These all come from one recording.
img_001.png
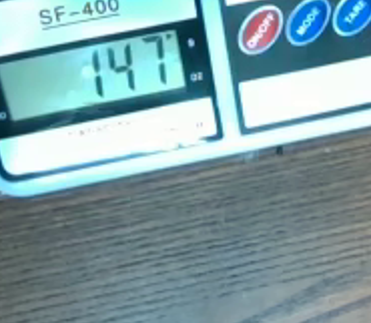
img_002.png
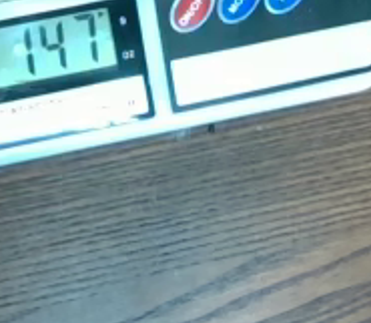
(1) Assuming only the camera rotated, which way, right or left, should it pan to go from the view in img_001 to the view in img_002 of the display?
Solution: right
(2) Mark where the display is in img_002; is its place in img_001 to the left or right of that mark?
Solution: right
